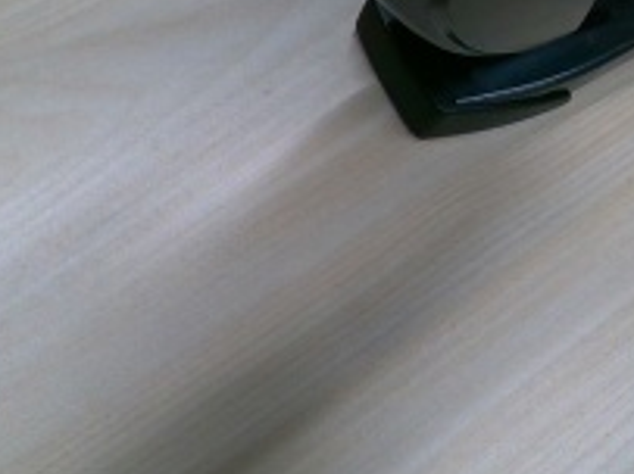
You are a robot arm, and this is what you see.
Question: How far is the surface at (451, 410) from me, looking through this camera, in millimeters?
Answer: Somewhere near 176 millimeters.

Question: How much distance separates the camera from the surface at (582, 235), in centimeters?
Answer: Close to 20 centimeters.

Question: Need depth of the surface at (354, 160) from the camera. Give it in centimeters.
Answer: 20 centimeters.

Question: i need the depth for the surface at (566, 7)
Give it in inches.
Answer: Depth: 6 inches.

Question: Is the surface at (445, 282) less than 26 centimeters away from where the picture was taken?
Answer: yes

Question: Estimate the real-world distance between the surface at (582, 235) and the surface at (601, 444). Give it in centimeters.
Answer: About 6 centimeters apart.

